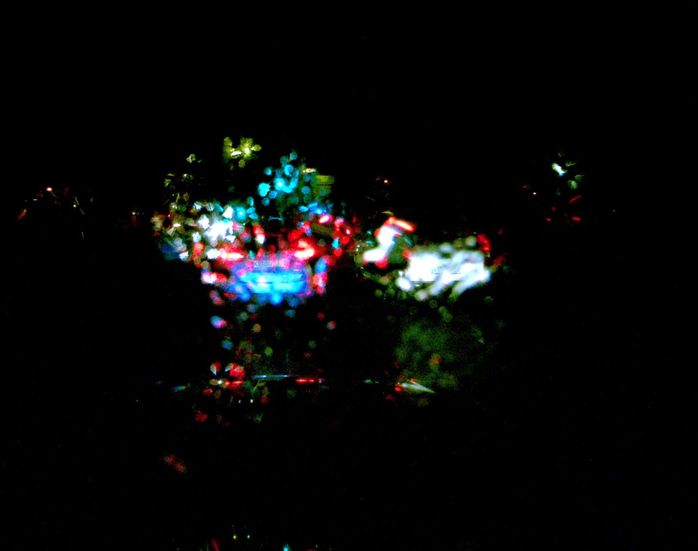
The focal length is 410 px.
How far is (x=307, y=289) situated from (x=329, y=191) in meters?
37.8

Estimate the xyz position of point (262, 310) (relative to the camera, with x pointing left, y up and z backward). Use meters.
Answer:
(1.29, -0.52, -6.15)

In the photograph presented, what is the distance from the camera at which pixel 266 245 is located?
20.2ft

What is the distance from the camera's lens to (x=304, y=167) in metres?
42.1

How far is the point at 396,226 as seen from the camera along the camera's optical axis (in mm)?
7209

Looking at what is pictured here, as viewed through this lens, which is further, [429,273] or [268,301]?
[429,273]

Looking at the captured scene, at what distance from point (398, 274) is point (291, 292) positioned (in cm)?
200

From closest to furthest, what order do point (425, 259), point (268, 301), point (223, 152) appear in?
point (268, 301) → point (425, 259) → point (223, 152)

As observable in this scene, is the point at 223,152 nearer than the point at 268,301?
No

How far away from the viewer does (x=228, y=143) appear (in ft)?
52.6

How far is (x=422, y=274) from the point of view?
23.9 ft

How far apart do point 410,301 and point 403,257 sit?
75cm

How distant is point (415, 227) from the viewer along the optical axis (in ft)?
23.5

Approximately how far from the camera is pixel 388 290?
7621 mm

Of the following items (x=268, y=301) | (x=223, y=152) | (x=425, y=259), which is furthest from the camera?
(x=223, y=152)

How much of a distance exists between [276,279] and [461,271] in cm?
318

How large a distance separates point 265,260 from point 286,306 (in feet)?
2.46

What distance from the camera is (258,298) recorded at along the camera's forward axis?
6139mm

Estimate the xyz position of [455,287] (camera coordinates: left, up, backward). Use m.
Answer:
(-1.73, -0.17, -7.34)

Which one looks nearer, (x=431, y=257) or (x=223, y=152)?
(x=431, y=257)

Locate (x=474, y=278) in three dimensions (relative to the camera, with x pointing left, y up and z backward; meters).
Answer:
(-2.07, -0.02, -7.47)

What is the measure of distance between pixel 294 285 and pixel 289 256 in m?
0.44

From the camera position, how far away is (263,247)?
613cm
